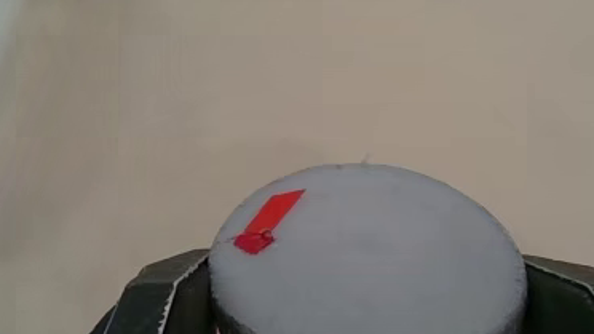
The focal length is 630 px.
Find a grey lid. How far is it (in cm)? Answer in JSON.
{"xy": [374, 306], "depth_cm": 8.5}
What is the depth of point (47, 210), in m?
0.153
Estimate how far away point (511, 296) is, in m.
0.087
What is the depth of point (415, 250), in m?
0.093
